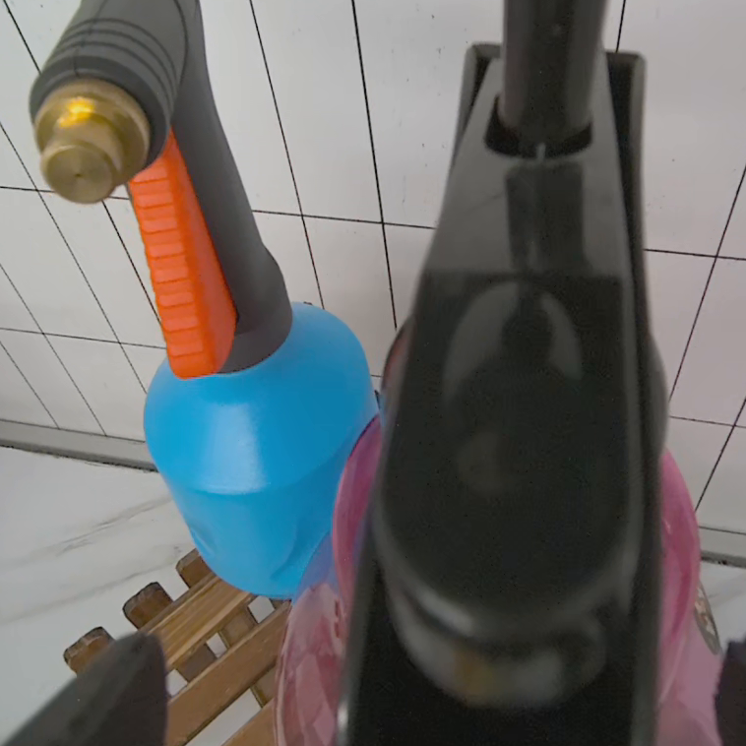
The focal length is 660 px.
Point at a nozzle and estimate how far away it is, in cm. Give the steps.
Position in the image: (93, 126)
Opposite edges: (43, 174), (134, 100)
Span in pixels = √((134 - 43)² + (174 - 100)²) = 117 px
True span ≈ 2.2 cm
Distance = focal length · true span / span in pixels = 660 · 2.2 / 117 = 12.4 cm
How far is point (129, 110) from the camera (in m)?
0.14
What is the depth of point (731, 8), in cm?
31.2
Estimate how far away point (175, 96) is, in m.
0.16
